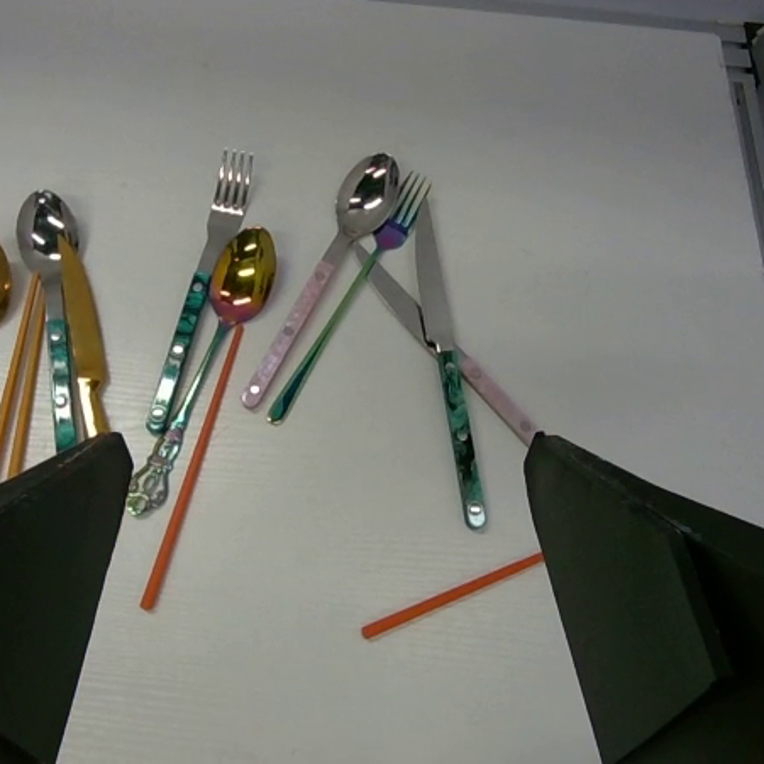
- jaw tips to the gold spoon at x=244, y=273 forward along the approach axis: 25 cm
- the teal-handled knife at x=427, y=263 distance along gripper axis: 28 cm
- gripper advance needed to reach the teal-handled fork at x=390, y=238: 30 cm
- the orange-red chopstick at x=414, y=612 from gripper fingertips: 27 cm
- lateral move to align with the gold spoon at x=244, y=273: Left 5 cm
